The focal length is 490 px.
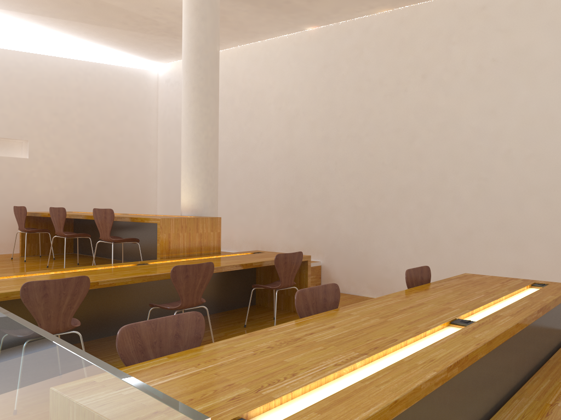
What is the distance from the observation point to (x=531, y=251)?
15.6 feet

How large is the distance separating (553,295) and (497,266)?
7.22ft

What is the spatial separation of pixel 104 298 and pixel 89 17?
4219 millimetres

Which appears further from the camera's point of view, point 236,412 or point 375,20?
point 375,20

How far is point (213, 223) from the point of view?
4.99 metres

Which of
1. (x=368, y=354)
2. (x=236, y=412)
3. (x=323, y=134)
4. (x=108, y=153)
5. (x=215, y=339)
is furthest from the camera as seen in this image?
(x=108, y=153)

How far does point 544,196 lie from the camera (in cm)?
470

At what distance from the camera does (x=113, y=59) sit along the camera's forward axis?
822cm

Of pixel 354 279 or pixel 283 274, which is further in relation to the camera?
pixel 354 279

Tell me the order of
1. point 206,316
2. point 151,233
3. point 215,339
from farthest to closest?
point 151,233 > point 206,316 > point 215,339

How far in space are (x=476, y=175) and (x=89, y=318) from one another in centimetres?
399

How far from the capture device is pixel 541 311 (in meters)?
2.51

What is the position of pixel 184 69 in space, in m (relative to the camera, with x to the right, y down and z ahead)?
(-1.09, -1.60, 5.52)

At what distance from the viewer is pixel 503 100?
4.94m

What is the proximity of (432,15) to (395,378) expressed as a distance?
497 cm

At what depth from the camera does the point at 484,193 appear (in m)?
5.06

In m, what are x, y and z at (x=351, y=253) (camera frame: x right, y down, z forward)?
(0.89, 0.55, 6.11)

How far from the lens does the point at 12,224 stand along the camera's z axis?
6947 mm

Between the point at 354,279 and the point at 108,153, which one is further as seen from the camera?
the point at 108,153

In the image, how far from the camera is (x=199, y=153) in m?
5.45

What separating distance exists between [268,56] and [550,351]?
18.1 ft

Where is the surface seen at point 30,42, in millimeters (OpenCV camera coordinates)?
(-3702, -2491, 7208)

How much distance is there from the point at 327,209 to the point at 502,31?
2819 millimetres
